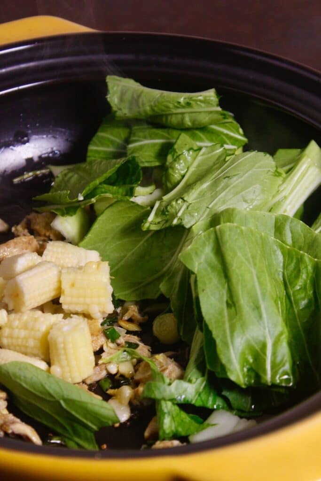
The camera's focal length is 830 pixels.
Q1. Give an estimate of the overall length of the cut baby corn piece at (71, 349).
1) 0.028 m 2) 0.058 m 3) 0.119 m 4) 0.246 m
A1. 1

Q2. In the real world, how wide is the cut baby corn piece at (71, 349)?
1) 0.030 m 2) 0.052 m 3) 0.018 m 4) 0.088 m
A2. 3

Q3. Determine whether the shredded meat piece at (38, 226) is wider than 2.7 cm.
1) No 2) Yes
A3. 1

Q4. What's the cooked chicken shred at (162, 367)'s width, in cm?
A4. 1.0 cm

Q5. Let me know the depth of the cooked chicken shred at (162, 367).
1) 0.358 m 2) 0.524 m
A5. 1

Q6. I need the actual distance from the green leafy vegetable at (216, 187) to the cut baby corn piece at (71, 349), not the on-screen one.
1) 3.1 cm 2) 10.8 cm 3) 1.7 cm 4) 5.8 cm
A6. 2

